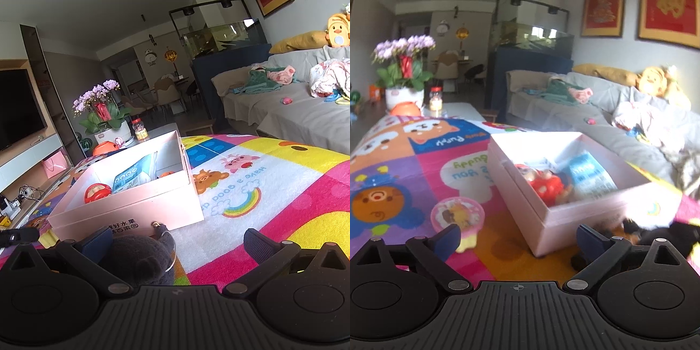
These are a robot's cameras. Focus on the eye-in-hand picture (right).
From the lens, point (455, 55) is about 311.7 centimetres away.
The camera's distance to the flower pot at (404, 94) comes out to 92.2 centimetres.
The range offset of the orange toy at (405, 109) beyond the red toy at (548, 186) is 44.7 centimetres.
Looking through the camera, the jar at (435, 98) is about 109.0 centimetres away.
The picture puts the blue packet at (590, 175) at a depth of 27.6 centimetres.
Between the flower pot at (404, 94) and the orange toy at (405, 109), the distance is 33.4 centimetres.
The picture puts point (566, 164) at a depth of 29.2 centimetres.
